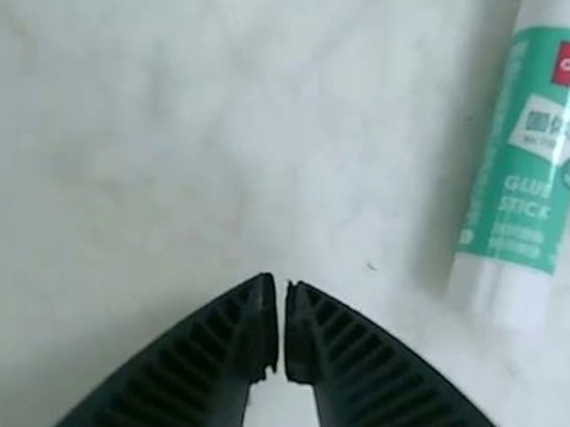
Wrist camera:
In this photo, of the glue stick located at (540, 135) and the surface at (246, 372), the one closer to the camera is the surface at (246, 372).
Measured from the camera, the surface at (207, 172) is 17.1 centimetres away.
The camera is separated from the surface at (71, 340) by 16.6 centimetres.
